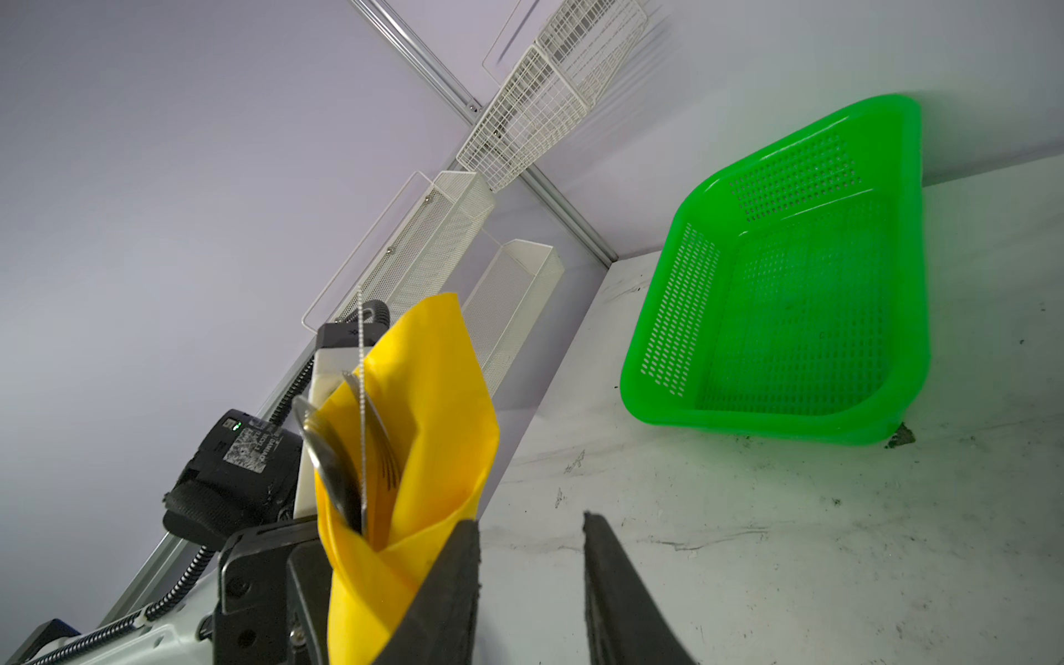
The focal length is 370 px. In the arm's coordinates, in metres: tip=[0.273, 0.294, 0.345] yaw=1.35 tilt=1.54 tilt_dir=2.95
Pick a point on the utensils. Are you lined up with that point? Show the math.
Utensils: pixel (334, 455)
Where the gripper would land if lowered straight down: below the image
Offset right in the image ≈ -0.033 m
Offset up in the image ≈ 0.020 m
Image right, in the arm's axes = (cos(yaw), sin(yaw)) = (cos(1.35), sin(1.35)) = (0.219, 0.976)
Image up, in the arm's axes = (-sin(yaw), cos(yaw)) = (-0.976, 0.219)
Move = offset right × image right + offset up × image up = -0.033 × (0.219, 0.976) + 0.020 × (-0.976, 0.219) = (-0.027, -0.028) m
Goal = tip + move = (0.273, 0.294) + (-0.027, -0.028) = (0.246, 0.266) m
Distance to move = √((-0.027)² + (-0.028)²) = 0.039 m
Lined up (within 0.02 m)? 0.039 ≥ 0.02, so no
